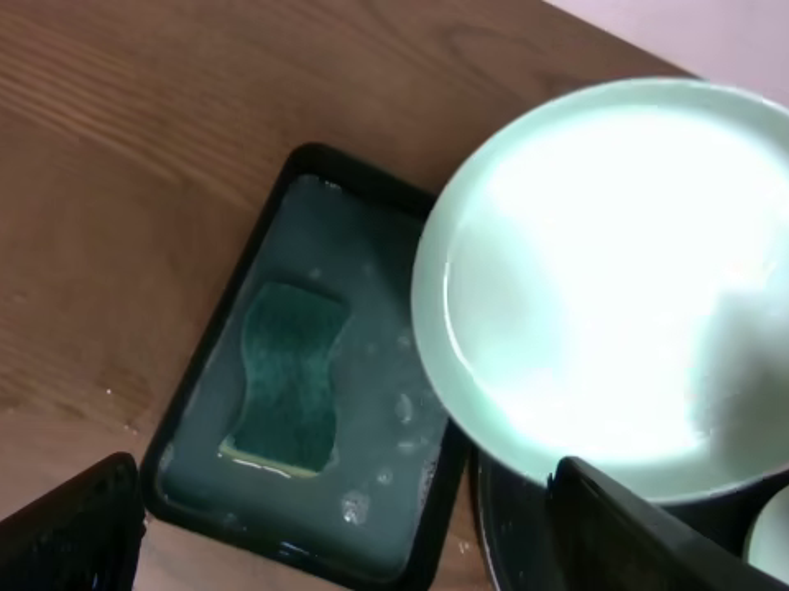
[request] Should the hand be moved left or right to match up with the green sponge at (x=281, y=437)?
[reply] left
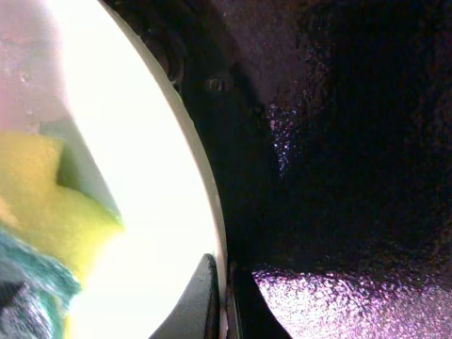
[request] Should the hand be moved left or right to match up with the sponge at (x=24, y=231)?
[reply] left
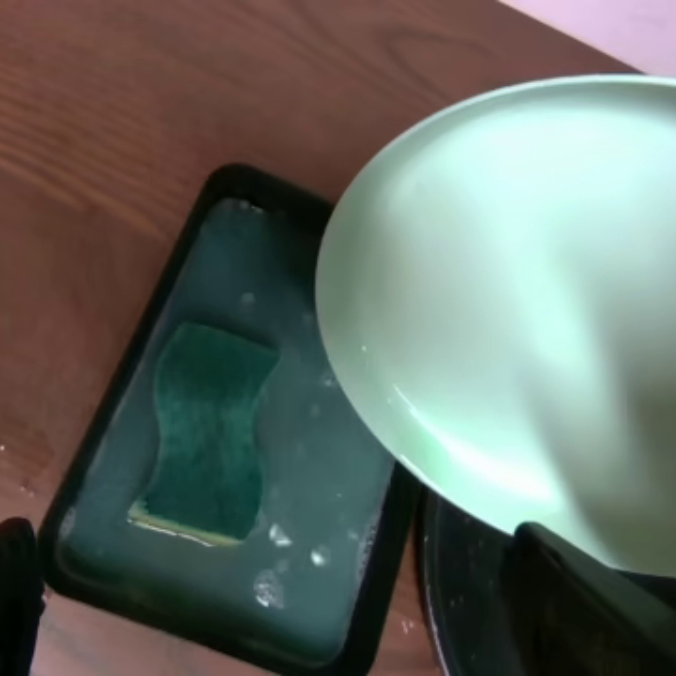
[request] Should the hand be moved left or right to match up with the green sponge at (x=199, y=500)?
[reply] left
